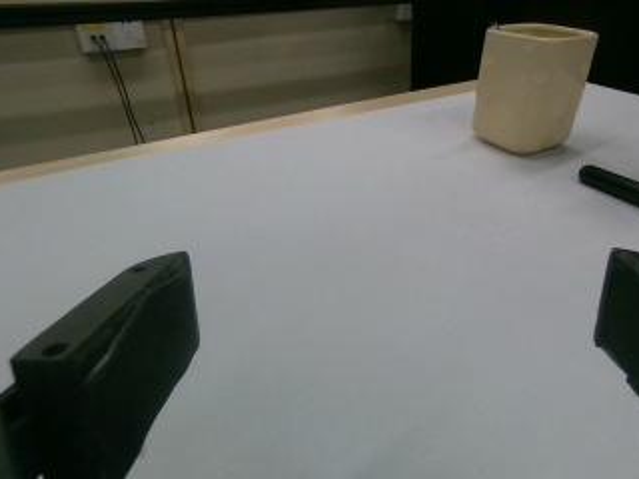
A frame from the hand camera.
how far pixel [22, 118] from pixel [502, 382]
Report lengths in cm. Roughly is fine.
144cm or so.
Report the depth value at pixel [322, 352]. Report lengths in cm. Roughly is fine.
It's roughly 22cm from the lens.
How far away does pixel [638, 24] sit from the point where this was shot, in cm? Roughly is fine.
Maybe 82cm.
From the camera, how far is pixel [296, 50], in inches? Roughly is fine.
Approximately 61in.
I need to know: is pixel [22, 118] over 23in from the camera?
Yes
